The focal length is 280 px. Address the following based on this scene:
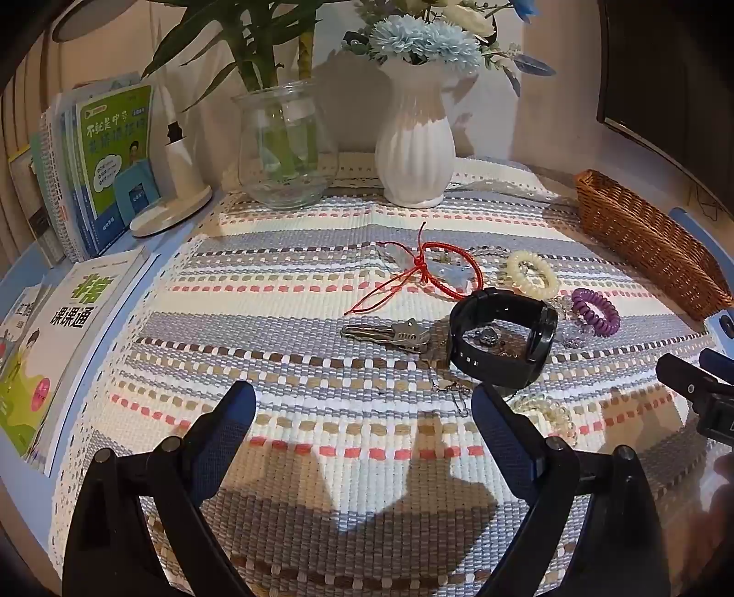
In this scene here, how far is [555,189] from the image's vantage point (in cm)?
34.9

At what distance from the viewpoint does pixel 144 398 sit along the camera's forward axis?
0.144 metres

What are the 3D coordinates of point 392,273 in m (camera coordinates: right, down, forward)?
(0.021, -0.026, 0.227)

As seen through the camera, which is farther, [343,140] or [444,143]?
[343,140]

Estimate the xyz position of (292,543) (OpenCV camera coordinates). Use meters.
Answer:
(-0.034, 0.111, 0.094)

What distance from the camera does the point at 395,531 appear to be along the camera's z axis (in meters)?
0.099

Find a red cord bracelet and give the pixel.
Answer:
[441, 271]

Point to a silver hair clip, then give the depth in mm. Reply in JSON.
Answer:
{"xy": [390, 334], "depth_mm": 179}

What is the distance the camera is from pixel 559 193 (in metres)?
0.347

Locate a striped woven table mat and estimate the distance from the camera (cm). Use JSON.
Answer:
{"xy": [285, 294], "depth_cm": 21.5}

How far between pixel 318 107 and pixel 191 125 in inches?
10.31

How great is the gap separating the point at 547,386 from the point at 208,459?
0.182 metres

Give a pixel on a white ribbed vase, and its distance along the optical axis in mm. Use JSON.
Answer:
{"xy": [415, 147], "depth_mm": 255}

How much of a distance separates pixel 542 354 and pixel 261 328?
178 millimetres

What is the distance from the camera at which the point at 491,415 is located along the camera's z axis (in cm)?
8.9

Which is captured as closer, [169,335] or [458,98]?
[169,335]

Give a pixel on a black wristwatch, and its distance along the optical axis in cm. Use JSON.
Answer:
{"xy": [503, 338], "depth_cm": 17.8}

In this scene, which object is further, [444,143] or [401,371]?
[444,143]

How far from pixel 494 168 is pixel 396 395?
0.374 m

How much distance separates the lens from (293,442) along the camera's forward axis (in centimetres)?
13.3

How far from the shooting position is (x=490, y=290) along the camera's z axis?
16.8cm

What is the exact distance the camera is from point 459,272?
22.7 centimetres
